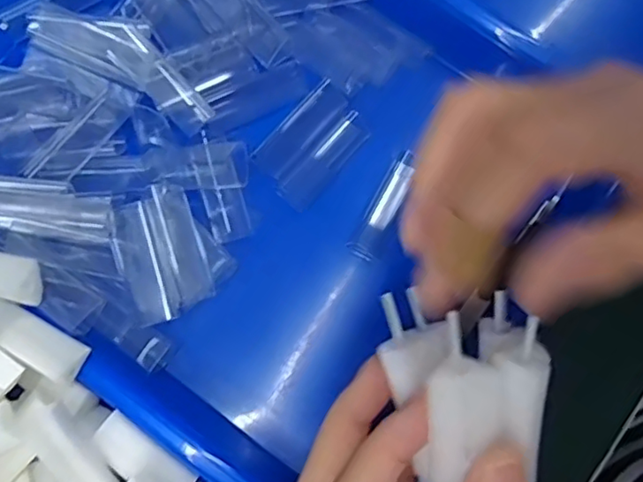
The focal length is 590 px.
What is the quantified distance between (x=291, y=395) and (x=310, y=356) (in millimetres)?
21

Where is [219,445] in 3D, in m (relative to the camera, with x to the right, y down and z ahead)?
(-0.044, 0.089, 0.255)

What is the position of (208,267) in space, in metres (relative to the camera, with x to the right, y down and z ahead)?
(-0.053, 0.012, 0.275)

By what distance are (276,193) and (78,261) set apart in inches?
3.90

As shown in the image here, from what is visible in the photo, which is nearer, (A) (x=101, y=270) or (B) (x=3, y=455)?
(B) (x=3, y=455)

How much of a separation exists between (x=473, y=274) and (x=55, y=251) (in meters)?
0.194

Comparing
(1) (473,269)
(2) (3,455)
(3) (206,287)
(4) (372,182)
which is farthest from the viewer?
(4) (372,182)

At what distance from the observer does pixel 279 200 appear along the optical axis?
29.6 cm

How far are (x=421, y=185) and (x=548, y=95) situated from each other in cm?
4.9

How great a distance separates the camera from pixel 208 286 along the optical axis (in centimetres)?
27.2

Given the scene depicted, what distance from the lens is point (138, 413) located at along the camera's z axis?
9.70 inches

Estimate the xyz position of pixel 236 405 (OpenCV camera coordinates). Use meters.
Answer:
(-0.040, 0.078, 0.278)

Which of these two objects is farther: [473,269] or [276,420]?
[276,420]

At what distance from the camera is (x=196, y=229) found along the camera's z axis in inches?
10.94

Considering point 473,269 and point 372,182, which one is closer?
point 473,269

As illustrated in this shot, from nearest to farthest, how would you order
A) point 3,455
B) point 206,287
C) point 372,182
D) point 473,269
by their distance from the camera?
1. point 473,269
2. point 3,455
3. point 206,287
4. point 372,182

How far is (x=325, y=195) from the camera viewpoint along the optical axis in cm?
30.3

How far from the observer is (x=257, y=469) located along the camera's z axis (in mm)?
253

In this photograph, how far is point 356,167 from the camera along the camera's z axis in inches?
12.07

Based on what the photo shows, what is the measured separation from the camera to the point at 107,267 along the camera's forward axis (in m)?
0.273

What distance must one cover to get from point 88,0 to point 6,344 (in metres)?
0.194

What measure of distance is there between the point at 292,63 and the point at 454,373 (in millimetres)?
185

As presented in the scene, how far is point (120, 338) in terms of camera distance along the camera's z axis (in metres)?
0.276
